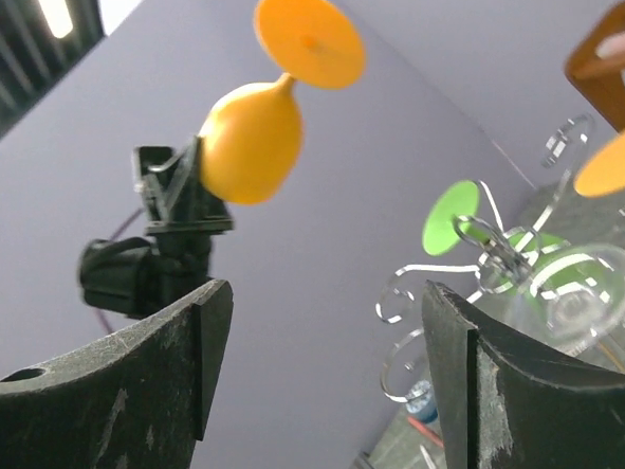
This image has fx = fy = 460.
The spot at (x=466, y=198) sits 16 inches from the camera.
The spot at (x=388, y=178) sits 38 inches from the camera.
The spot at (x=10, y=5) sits 97 inches from the camera.
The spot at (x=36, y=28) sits 107 inches from the camera.
